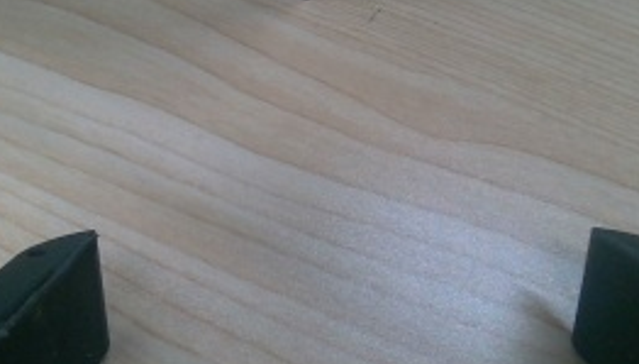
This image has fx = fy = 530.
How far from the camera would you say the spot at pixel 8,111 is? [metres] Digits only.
0.108
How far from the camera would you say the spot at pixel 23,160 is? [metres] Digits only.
0.102
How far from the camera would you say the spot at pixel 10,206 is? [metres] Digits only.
0.096
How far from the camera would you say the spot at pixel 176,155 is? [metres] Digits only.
0.104
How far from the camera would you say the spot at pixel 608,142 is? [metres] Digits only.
0.110
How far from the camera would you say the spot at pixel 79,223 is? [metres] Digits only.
0.095
